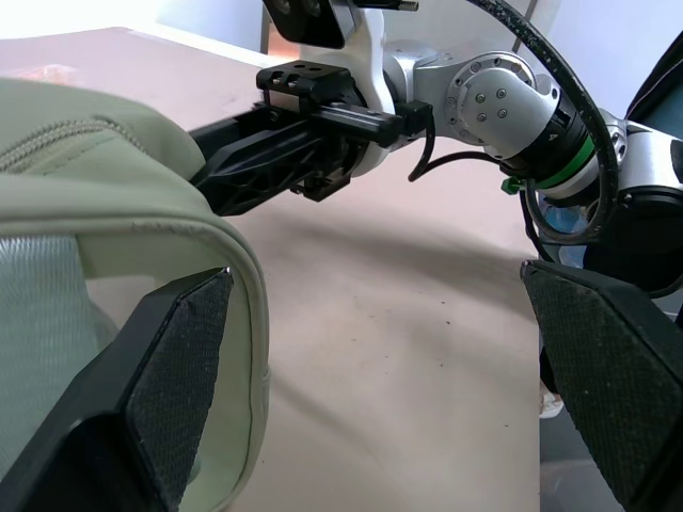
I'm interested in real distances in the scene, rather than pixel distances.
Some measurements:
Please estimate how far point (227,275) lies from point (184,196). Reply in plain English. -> It comes to 0.031 m.
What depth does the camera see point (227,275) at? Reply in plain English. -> Roughly 0.097 m from the viewpoint.
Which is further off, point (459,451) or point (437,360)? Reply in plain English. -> Probably point (437,360).
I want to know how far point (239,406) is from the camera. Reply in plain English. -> Roughly 0.145 m.
